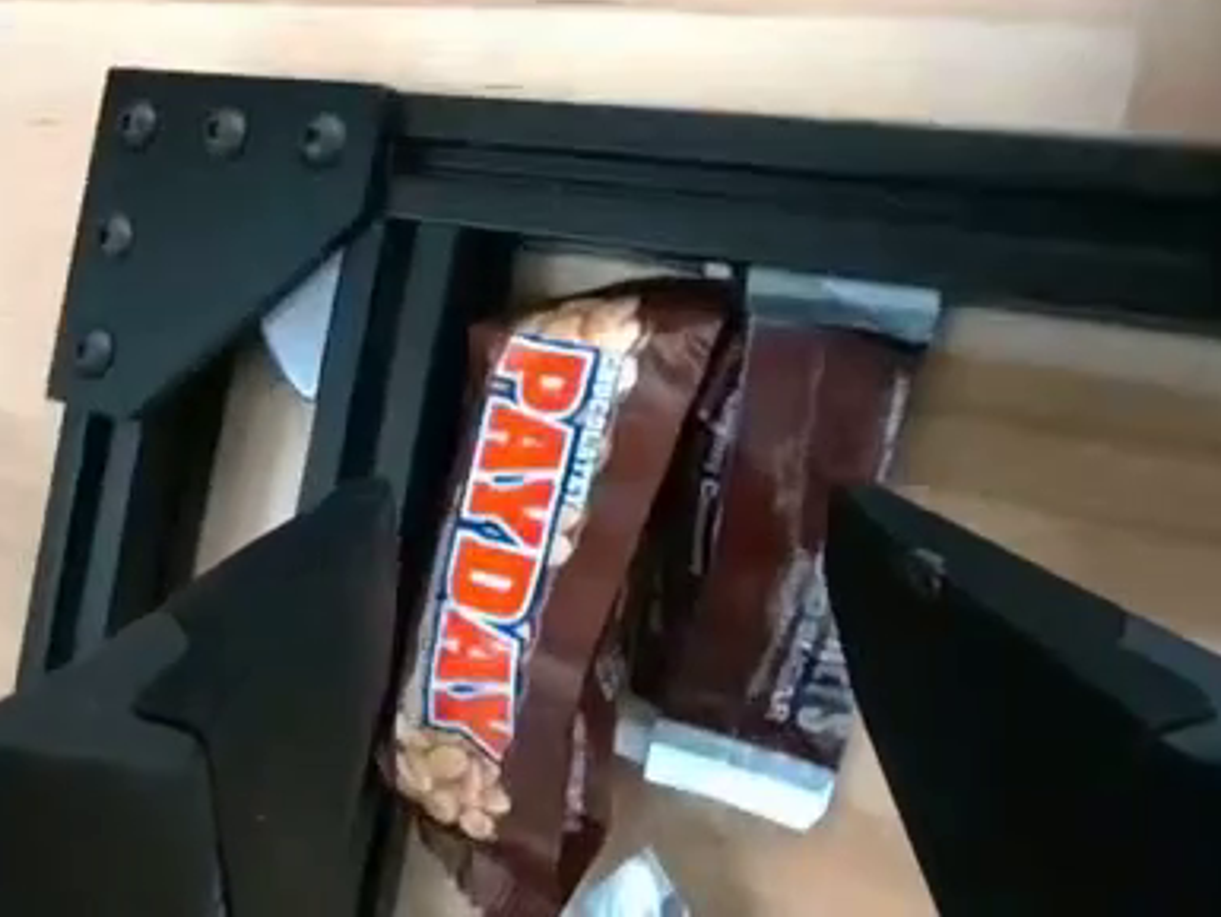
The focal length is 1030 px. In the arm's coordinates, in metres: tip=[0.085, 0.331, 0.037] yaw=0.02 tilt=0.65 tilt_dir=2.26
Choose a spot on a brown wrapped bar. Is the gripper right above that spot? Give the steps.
Brown wrapped bar: at (784, 553)
Spot straight below the gripper: (710, 528)
Offset right in the picture: about 0.009 m
Offset up in the picture: about -0.003 m
Picture right, in the arm's axes = (cos(yaw), sin(yaw)) = (cos(0.02), sin(0.02)) = (1.000, 0.020)
Picture up, in the arm's axes = (-sin(yaw), cos(yaw)) = (-0.020, 1.000)
Move = offset right * picture right + offset up * picture up = 0.009 * (1.000, 0.020) + (-0.003) * (-0.020, 1.000) = (0.009, -0.003) m
New position = tip + move = (0.085, 0.331) + (0.009, -0.003) = (0.094, 0.328) m
Distance to move = sqrt(0.009^2 + (-0.003)^2) = 0.009 m
Lined up (within 0.02 m)? 0.009 < 0.02, so yes
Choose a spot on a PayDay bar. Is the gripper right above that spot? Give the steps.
PayDay bar: at (518, 572)
Spot straight below the gripper: (710, 528)
Offset right in the picture: about -0.024 m
Offset up in the picture: about -0.006 m
Picture right, in the arm's axes = (cos(yaw), sin(yaw)) = (cos(0.02), sin(0.02)) = (1.000, 0.020)
Picture up, in the arm's axes = (-sin(yaw), cos(yaw)) = (-0.020, 1.000)
Move = offset right * picture right + offset up * picture up = -0.024 * (1.000, 0.020) + (-0.006) * (-0.020, 1.000) = (-0.024, -0.006) m
New position = tip + move = (0.085, 0.331) + (-0.024, -0.006) = (0.061, 0.325) m
Distance to move = sqrt((-0.024)^2 + (-0.006)^2) = 0.025 m
Lined up (within 0.02 m)? 0.025 >= 0.02, so no
